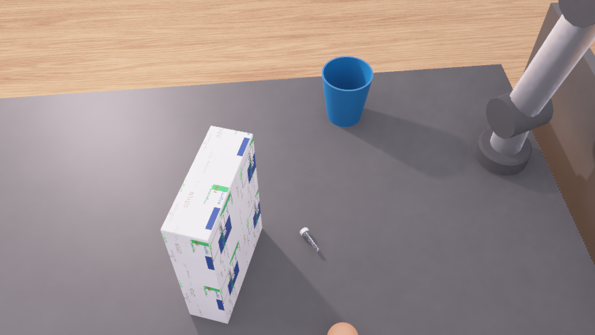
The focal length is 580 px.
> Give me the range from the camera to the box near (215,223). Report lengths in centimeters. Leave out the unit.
66.3
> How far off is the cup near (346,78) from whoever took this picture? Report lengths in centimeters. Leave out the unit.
104.8
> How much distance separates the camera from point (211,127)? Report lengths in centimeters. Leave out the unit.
75.3
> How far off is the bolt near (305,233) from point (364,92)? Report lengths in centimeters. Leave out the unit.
26.3
